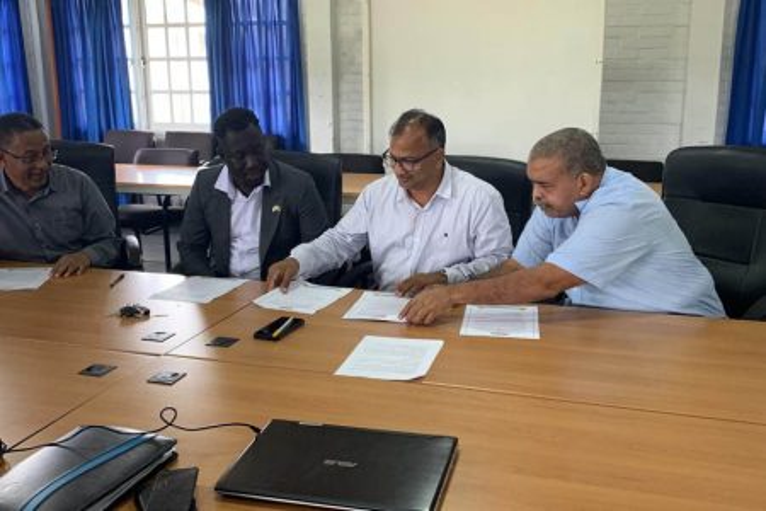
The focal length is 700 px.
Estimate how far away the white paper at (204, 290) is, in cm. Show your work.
Endpoints: (151, 298), (246, 280)
Physical size ≈ 31.1 cm
Size in the image = √((246 - 151)² + (298 - 280)²) = 97 px
Distance = focal length × physical size / size in the image = 700 × 31.1 / 97 = 224.4 cm
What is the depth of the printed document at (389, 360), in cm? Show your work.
Endpoints: (334, 373), (443, 341)
Physical size ≈ 26.6 cm
Size in the image = √((443 - 334)² + (373 - 341)²) = 114 px
Distance = focal length × physical size / size in the image = 700 × 26.6 / 114 = 163.3 cm
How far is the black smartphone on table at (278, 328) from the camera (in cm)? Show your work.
Endpoints: (258, 339), (298, 317)
Physical size ≈ 11.9 cm
Size in the image = √((298 - 258)² + (339 - 317)²) = 46 px
Distance = focal length × physical size / size in the image = 700 × 11.9 / 46 = 181.1 cm
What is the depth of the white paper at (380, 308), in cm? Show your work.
Endpoints: (342, 316), (403, 320)
Physical size ≈ 17.4 cm
Size in the image = √((403 - 342)² + (320 - 316)²) = 61 px
Distance = focal length × physical size / size in the image = 700 × 17.4 / 61 = 199.7 cm
